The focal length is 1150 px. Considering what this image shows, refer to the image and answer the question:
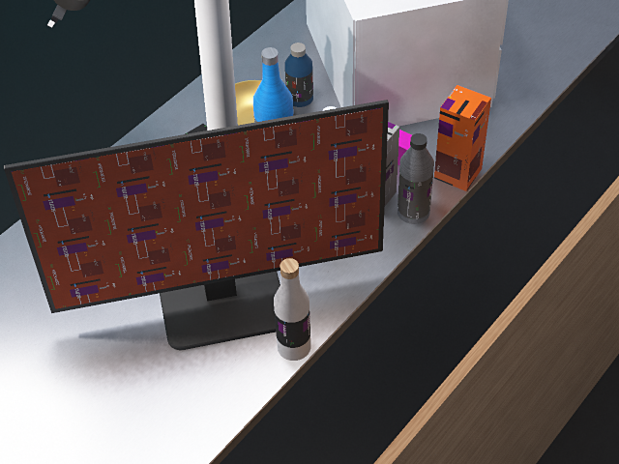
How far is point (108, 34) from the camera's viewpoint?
3.56m

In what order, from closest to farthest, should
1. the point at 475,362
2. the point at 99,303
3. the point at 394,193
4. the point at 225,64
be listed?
the point at 475,362
the point at 225,64
the point at 99,303
the point at 394,193

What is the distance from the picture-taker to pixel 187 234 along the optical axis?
1.93m

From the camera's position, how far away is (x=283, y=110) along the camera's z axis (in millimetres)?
2155

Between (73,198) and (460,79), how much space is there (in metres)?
0.89

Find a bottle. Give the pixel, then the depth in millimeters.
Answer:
(292, 314), 1911 millimeters

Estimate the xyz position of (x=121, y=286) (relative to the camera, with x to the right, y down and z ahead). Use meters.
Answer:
(-0.326, 0.095, 1.991)

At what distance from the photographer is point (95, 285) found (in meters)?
1.97

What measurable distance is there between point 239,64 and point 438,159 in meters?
0.54

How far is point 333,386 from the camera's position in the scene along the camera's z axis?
8.910 feet

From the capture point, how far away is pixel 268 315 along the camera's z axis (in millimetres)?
2068

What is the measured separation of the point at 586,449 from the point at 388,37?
3.485 ft

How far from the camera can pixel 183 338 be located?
204.0cm

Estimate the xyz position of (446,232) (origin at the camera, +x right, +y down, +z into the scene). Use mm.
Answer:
(358, 1, 3012)

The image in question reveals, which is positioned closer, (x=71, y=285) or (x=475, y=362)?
(x=475, y=362)

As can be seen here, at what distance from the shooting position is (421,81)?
7.558 ft

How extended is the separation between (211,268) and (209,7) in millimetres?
470

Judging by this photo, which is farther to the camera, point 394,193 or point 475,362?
point 394,193
